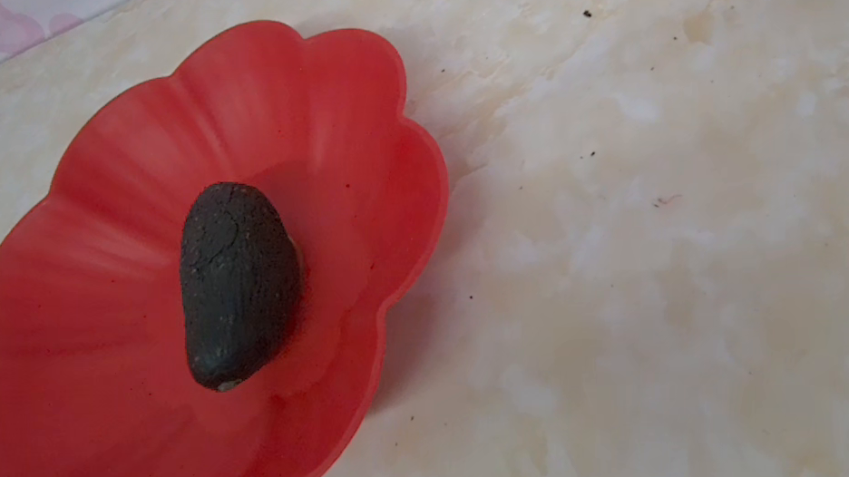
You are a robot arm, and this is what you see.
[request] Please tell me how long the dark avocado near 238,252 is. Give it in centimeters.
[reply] 8.4 cm end to end.
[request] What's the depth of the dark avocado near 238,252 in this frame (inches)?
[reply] Its depth is about 10.7 in.
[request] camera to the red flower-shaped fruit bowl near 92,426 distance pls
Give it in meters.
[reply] Depth: 0.287 m.
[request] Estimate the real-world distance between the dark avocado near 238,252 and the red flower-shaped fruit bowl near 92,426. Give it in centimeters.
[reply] About 11.0 cm, straight-line.
